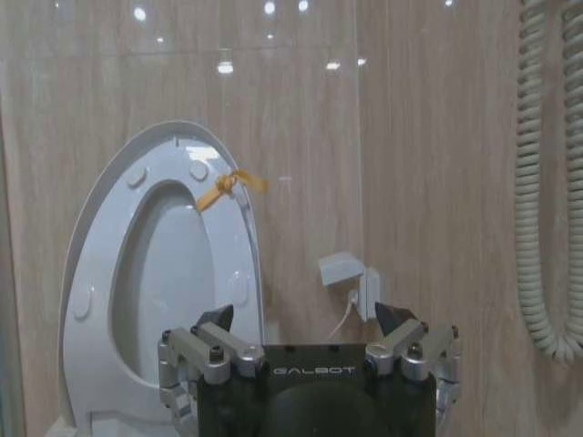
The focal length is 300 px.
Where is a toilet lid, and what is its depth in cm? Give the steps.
Location: (152, 263)
Endpoints: (64, 278), (259, 278)
Size in the image = 259 − 64 = 195 px
Actual size ≈ 38.9 cm
Distance from the camera = focal length × actual size / size in the image = 300 × 38.9 / 195 = 59.8 cm
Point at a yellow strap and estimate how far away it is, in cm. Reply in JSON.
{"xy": [225, 182], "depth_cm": 59.8}
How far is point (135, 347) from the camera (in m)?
0.59
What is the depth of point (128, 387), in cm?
53.9
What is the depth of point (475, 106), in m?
0.38
